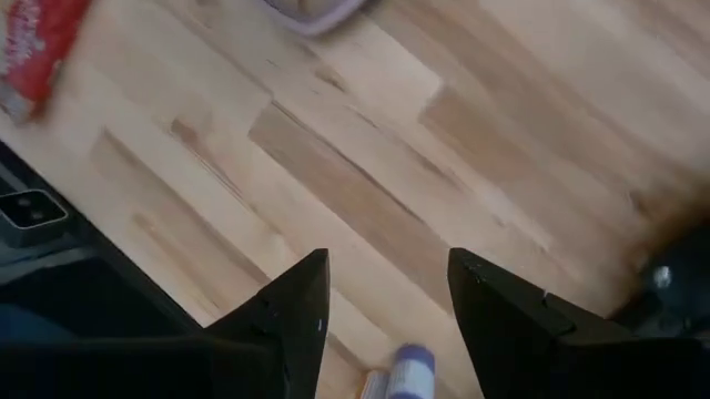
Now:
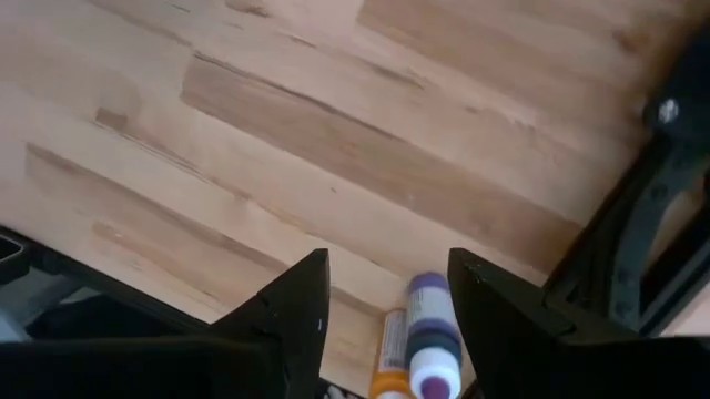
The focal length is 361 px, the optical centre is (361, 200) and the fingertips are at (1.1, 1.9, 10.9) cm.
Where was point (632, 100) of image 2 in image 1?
[636, 254]
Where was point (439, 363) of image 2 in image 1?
out of view
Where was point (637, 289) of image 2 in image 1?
out of view
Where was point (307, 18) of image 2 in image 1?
[378, 103]
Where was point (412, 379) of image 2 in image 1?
out of view
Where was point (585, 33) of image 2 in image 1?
[606, 187]
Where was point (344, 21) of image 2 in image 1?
[407, 116]
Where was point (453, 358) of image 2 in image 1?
out of view
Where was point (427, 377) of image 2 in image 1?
out of view
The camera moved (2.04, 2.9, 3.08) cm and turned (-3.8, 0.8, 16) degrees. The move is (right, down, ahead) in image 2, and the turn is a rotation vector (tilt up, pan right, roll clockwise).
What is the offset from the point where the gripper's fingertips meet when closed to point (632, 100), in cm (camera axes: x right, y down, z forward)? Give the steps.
In image 1: (636, 254)
Lens distortion: small
Corrected for the turn = (636, 254) rotated by (3.8, -0.8, -16) degrees = (629, 154)
Shift in y = 154 - 100 = 54 px
Pixels from centre = 154 - 200 = -46 px
Depth = (focal length * move down - pixels from centre * move ahead) / shift = (361 * 2.9 - (-46) * 3.08) / 54 = (1046.9 - (-141.68)) / 54 = 1188.58 / 54 = 22.0 cm
Right of the camera ~ 16.8 cm
Down from the camera ~ -6.2 cm
From the fingertips = (right, down, depth) - fingertips = (16.8, -6.2, 22.0) - (1.1, 1.9, 10.9) = (15.7, -8.1, 11.1) cm
Between the fingers? no
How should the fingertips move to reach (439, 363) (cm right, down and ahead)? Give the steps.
In image 1: out of view, so can't triangulate
Estimated depth ~ 19.4 cm
Right of the camera = (x - centre x) * depth / focal length = (439 - 361) * 19.4 / 361 = 4.2 cm
Down from the camera = (y - centre y) * depth / focal length = (363 - 200) * 19.4 / 361 = 8.8 cm
From the fingertips = (right, down, depth) - fingertips = (4.2, 8.8, 19.4) - (1.1, 1.9, 10.9) = (3.1, 6.9, 8.5) cm
Between the fingers? no
